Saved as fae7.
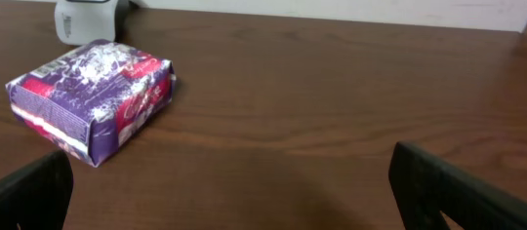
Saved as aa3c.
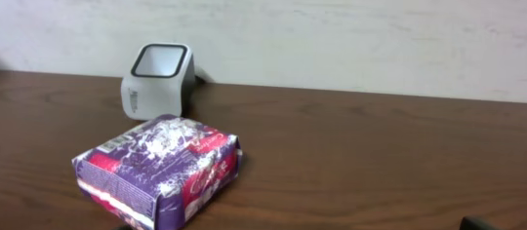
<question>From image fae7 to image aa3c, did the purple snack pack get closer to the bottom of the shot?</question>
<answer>Yes</answer>
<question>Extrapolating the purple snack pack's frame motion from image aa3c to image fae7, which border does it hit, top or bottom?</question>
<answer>Top</answer>
